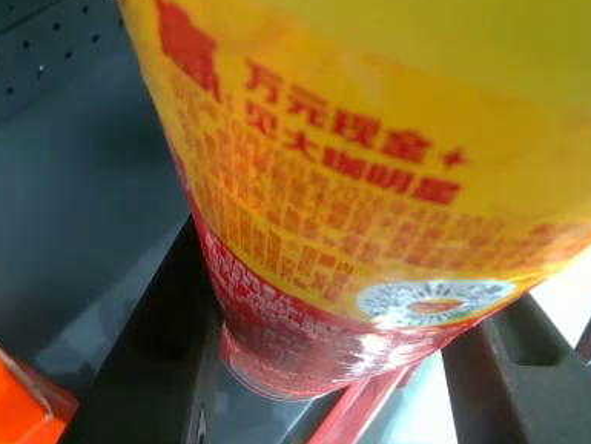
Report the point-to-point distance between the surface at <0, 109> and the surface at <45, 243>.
About 0.108 m.
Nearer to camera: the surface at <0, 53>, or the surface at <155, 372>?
The surface at <155, 372>.
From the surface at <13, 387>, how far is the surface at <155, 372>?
About 0.107 m.
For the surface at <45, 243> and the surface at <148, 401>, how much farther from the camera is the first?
About 0.221 m.
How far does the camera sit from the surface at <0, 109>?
About 0.333 m.
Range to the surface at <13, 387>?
About 0.155 m.
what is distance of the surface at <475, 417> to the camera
About 0.085 m.
